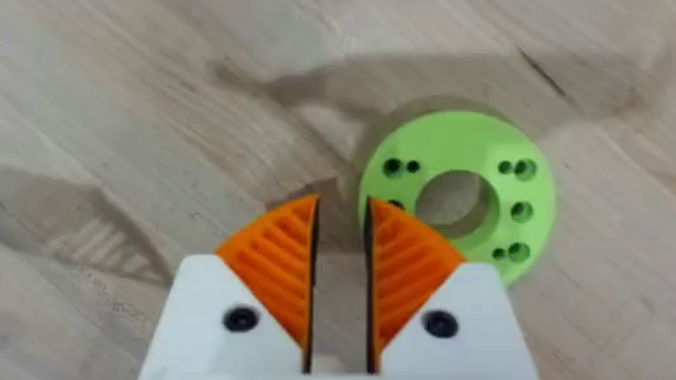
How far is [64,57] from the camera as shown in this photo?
0.23 meters

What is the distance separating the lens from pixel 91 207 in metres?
0.24

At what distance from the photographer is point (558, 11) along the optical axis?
22.5cm

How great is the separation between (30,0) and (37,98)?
0.153 feet

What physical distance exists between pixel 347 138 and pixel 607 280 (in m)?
0.15

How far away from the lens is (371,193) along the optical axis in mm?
223

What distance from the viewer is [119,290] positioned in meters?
0.25

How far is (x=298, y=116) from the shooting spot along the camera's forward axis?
0.24 metres

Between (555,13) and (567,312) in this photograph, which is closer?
(555,13)

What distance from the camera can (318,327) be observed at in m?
0.25

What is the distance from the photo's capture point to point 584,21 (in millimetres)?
226

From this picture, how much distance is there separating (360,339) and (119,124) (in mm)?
166

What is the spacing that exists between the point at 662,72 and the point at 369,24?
141mm

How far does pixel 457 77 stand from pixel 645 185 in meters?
0.11

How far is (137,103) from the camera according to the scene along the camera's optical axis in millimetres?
236

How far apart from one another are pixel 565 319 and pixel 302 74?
0.18 m

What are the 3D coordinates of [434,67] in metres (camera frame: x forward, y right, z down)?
(0.231, 0.046, -0.059)

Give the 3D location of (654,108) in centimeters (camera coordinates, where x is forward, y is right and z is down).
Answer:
(23.2, 15.2, -3.9)

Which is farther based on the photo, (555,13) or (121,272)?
(121,272)

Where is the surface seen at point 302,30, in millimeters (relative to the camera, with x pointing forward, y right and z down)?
(229, -17, -77)
